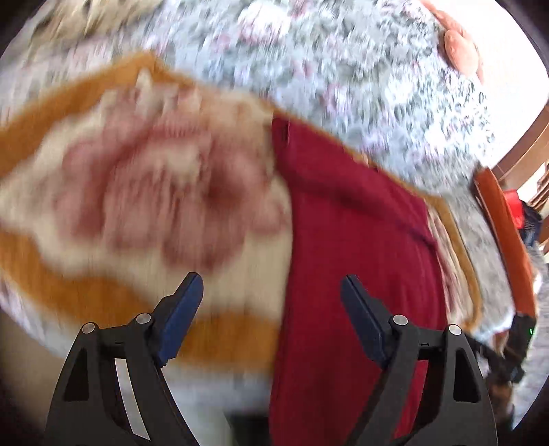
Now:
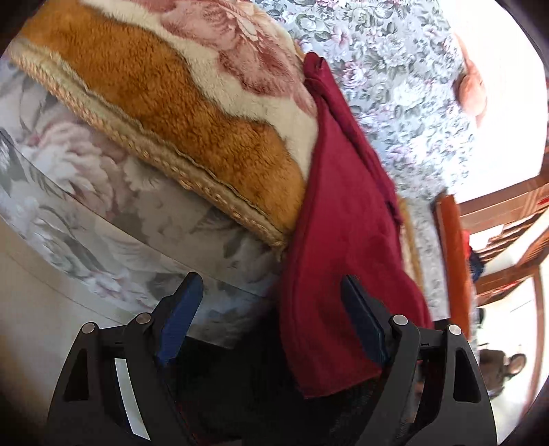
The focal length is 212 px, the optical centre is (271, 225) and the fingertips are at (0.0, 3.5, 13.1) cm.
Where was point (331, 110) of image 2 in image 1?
[312, 189]
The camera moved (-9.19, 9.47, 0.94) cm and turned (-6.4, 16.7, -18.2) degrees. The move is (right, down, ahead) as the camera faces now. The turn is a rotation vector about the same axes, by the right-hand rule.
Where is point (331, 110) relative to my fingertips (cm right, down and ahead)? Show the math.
Match in image 1: (312, 189)
Lens distortion: too large to triangulate
Estimated depth: about 27.4 cm
Right of the camera: about 9.0 cm
Down from the camera: about -17.2 cm
From the fingertips = (right, down, depth) - fingertips = (9.0, -17.2, 27.4) - (0.0, 3.5, 13.1) = (9.0, -20.7, 14.3) cm
Would the fingertips close on that exact spot? no
